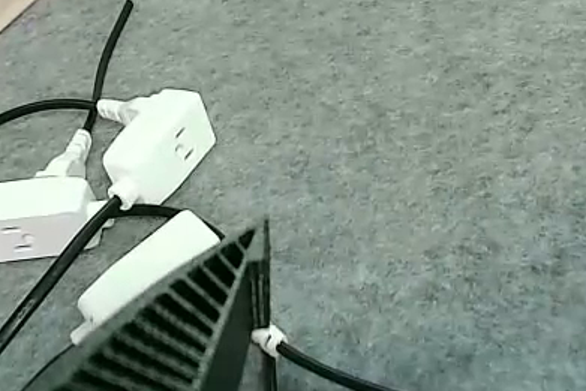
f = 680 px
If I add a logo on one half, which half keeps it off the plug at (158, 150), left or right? right
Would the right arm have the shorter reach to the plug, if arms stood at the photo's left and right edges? no
